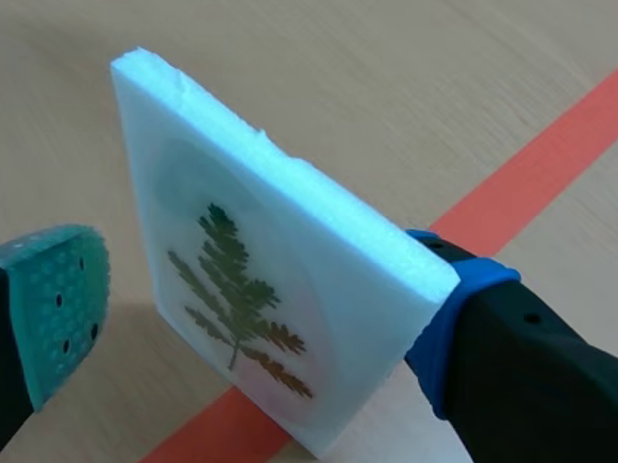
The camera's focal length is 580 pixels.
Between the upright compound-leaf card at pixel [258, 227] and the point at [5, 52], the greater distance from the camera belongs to the point at [5, 52].
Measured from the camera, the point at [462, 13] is 24.8 centimetres away.
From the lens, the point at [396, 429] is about 15.2 centimetres away.
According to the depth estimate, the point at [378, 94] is 21.6 centimetres from the camera.
